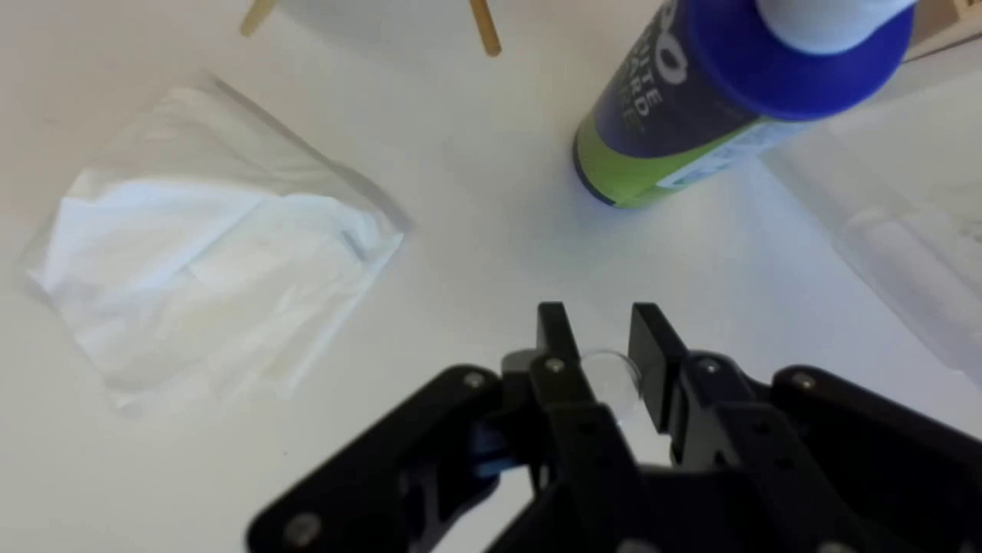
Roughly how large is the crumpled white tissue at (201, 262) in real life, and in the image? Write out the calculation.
True size ~ 13.5 cm
Opposite edges: (108, 391), (295, 134)
Apparent size = sqrt((295 - 108)**2 + (391 - 134)**2) = 318 px
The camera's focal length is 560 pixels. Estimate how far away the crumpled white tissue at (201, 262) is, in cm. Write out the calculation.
Distance = focal length * true size / apparent size = 560 * 13.5 / 318 = 23.8 cm
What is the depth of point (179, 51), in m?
0.251
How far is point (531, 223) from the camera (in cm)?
25.9
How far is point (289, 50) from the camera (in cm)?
25.4
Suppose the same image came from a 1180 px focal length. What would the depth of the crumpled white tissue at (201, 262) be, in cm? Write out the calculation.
Distance = focal length * true size / apparent size = 1180 * 13.5 / 318 = 50.1 cm
